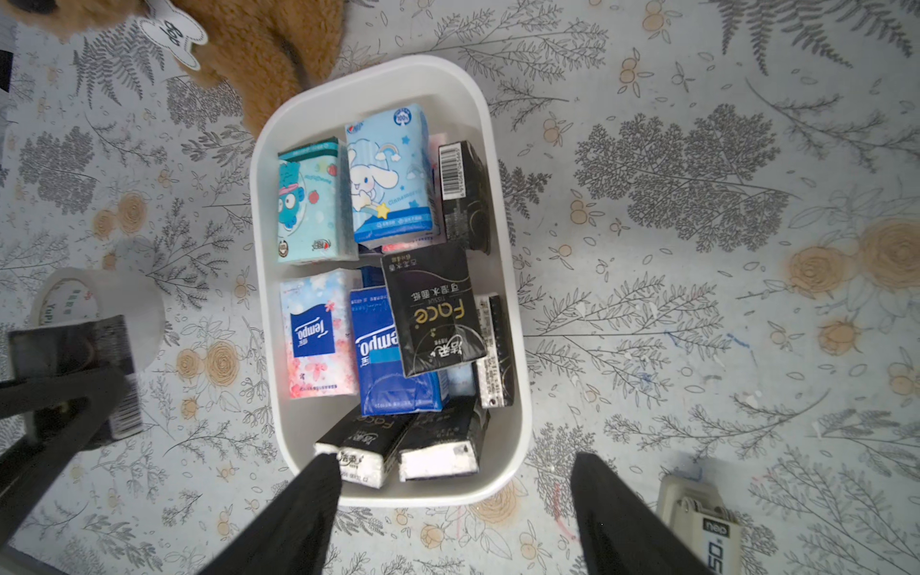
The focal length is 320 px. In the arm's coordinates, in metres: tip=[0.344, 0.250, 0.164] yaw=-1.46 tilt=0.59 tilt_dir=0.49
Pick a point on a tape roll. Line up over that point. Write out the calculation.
Tape roll: at (99, 299)
Where the gripper would land: (497, 393)
Offset right in the image ≈ -0.339 m
Offset up in the image ≈ 0.053 m
Image right, in the arm's axes = (cos(yaw), sin(yaw)) = (cos(-1.46), sin(-1.46)) = (0.111, -0.994)
Image up, in the arm's axes = (-sin(yaw), cos(yaw)) = (0.994, 0.111)
Move = offset right * image right + offset up * image up = -0.339 * (0.111, -0.994) + 0.053 * (0.994, 0.111) = (0.015, 0.343) m
New position = tip + move = (0.344, 0.250) + (0.015, 0.343) = (0.359, 0.593) m
Distance to move = sqrt(0.015^2 + 0.343^2) = 0.343 m
Lined up before moving (within 0.02 m)? 0.343 >= 0.02, so no
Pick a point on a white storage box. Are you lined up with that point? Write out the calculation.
White storage box: at (377, 74)
Where the gripper would land: (497, 393)
Offset right in the image ≈ -0.069 m
Offset up in the image ≈ 0.178 m
Image right, in the arm's axes = (cos(yaw), sin(yaw)) = (cos(-1.46), sin(-1.46)) = (0.111, -0.994)
Image up, in the arm's axes = (-sin(yaw), cos(yaw)) = (0.994, 0.111)
Move = offset right * image right + offset up * image up = -0.069 * (0.111, -0.994) + 0.178 * (0.994, 0.111) = (0.169, 0.088) m
New position = tip + move = (0.344, 0.250) + (0.169, 0.088) = (0.513, 0.338) m
Distance to move = sqrt(0.169^2 + 0.088^2) = 0.191 m
Lined up (within 0.02 m)? 0.191 >= 0.02, so no
